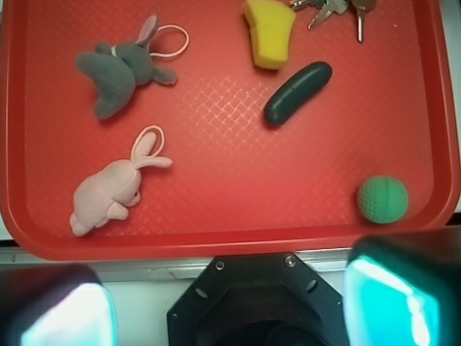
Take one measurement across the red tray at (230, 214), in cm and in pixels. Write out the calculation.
True span ≈ 39.7 cm
Edges: (0, 100), (450, 84)
Apparent span = √((450 - 0)² + (100 - 84)²) = 450 px
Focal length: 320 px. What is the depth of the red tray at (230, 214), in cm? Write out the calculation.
Depth = focal length · true span / apparent span = 320 · 39.7 / 450 = 28.2 cm
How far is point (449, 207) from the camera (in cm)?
27.0
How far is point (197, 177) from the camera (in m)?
0.28
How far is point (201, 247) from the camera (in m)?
0.26
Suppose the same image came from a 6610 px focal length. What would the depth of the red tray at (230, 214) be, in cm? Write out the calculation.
Depth = focal length · true span / apparent span = 6610 · 39.7 / 450 = 583.1 cm
